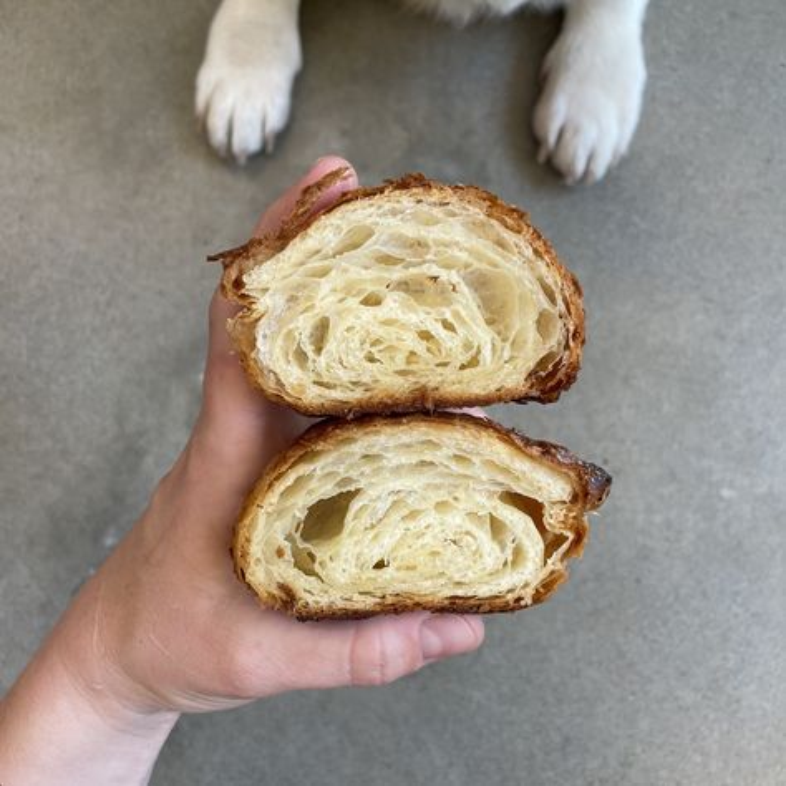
Seen from the camera, the croissant half @ (415, 519) lies at a depth of 390 millimetres.
Of pixel (352, 435) and pixel (587, 24), the one farther from the camera is pixel (587, 24).
The distance from the croissant half @ (415, 519) to pixel (352, 435) is 28 millimetres.
Relative to the camera, pixel (473, 478) sits at a depth of 387 millimetres.
As the crow flies, pixel (587, 24) to pixel (334, 660) is 277 millimetres.
From where the picture was taken, pixel (334, 660) is about 419 millimetres away.
